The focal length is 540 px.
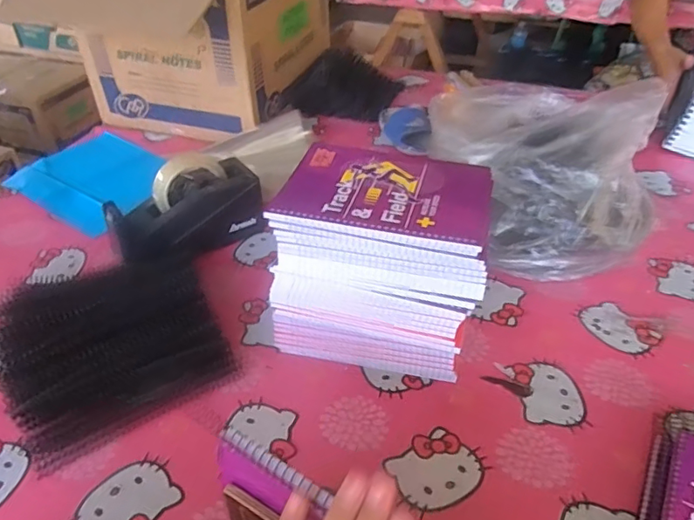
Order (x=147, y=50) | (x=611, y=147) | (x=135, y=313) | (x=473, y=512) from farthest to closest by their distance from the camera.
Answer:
(x=147, y=50)
(x=611, y=147)
(x=135, y=313)
(x=473, y=512)

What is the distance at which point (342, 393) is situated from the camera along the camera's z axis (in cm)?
56.5

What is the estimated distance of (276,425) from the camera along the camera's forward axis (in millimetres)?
539

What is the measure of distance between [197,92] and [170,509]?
2.404ft

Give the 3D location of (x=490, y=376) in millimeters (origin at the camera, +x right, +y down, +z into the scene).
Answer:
(157, 127, 585)

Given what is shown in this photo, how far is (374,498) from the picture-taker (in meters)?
0.29

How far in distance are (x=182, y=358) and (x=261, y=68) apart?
592 millimetres

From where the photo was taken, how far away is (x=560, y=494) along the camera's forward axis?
48.2 centimetres

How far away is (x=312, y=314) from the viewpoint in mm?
572

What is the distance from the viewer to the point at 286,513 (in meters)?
0.31

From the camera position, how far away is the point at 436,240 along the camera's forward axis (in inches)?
18.38

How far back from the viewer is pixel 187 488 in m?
0.49

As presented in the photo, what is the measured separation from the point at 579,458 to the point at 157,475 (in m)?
0.40

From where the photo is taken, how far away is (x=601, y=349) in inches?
24.18

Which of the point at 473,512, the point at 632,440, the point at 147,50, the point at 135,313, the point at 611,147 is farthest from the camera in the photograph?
the point at 147,50

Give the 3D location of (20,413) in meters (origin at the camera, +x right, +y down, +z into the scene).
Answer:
(-0.310, 0.146, 0.509)

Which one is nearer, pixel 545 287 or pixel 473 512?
pixel 473 512

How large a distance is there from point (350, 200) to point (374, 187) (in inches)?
1.40

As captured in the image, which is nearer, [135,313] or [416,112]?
[135,313]

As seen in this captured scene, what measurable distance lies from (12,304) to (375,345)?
0.41 metres

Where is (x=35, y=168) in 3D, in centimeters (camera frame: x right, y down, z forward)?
(-55.1, -16.1, 94.6)

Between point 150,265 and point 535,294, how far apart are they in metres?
0.47

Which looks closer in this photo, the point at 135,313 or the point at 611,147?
the point at 135,313
